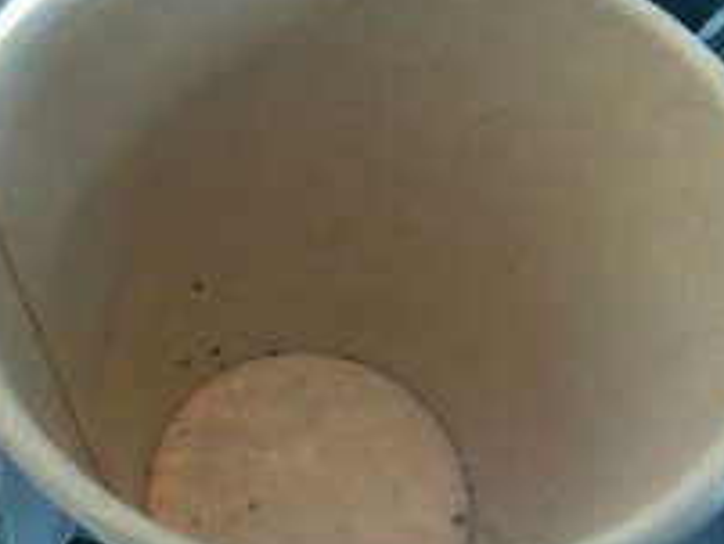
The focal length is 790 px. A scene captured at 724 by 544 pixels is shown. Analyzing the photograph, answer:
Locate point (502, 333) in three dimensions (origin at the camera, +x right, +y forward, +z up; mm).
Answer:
(20, 119, -9)

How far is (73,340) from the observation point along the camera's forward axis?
0.291 feet

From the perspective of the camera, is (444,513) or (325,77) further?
(444,513)

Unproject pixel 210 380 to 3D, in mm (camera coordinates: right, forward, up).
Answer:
(-28, 144, -20)

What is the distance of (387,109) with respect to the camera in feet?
0.33

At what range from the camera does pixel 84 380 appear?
0.09 meters

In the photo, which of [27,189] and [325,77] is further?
[325,77]

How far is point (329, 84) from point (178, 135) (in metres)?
0.02

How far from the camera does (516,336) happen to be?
11.4 cm

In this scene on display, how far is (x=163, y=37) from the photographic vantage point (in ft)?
0.28

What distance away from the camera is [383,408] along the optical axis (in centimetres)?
14.7

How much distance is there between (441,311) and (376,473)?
30mm

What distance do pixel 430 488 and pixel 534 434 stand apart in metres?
0.03

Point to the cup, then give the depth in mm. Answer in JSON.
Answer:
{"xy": [365, 290], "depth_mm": 138}

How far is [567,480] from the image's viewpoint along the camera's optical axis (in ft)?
0.32

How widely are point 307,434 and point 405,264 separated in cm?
3.6

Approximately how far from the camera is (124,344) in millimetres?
108

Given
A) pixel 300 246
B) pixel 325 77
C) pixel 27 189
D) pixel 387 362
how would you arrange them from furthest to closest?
pixel 387 362 > pixel 300 246 > pixel 325 77 > pixel 27 189
